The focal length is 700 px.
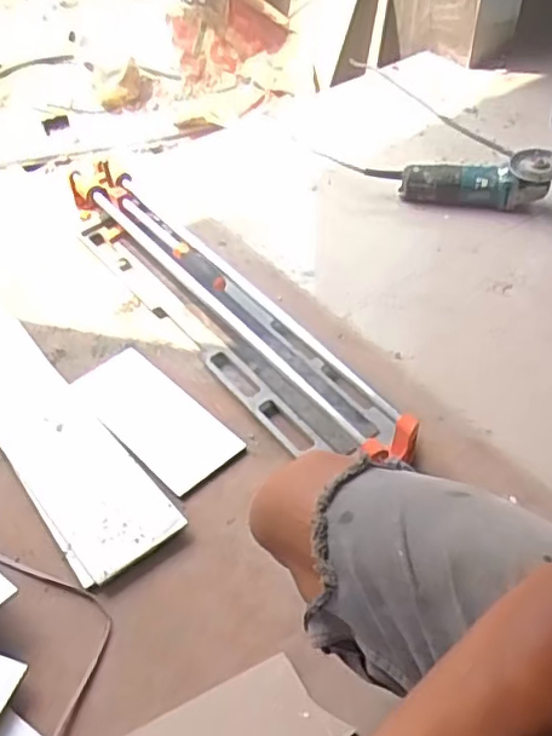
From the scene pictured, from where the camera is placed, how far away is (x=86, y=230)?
46.22 inches

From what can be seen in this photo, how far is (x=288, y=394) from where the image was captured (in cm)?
91.4

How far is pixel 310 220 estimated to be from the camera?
4.351ft

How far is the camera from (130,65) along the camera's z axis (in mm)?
1845

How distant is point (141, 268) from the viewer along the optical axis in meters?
1.10

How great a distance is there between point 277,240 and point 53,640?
0.87 meters

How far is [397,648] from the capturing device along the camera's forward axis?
1.492ft

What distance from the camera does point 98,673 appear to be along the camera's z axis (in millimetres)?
688

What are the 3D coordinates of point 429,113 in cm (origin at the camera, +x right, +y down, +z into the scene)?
(31.6, -52.5, 149.5)

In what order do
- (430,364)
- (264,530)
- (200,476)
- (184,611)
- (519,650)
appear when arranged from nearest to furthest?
(519,650), (264,530), (184,611), (200,476), (430,364)

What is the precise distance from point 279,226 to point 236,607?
799 mm

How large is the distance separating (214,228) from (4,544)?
24.57 inches

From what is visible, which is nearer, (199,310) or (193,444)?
(193,444)

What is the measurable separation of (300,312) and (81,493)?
1.354ft

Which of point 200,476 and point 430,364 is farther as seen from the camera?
point 430,364

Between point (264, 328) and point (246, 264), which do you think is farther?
point (246, 264)

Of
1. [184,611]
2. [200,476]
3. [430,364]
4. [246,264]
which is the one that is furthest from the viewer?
[246,264]

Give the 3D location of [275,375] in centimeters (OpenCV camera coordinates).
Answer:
(-0.1, 1.1, 92.9)

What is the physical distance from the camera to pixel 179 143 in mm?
1617

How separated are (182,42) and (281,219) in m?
0.84

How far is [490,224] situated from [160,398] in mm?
637

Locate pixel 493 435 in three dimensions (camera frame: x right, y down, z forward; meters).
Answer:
(0.278, 0.087, 0.901)

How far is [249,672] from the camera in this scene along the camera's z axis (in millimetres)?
683
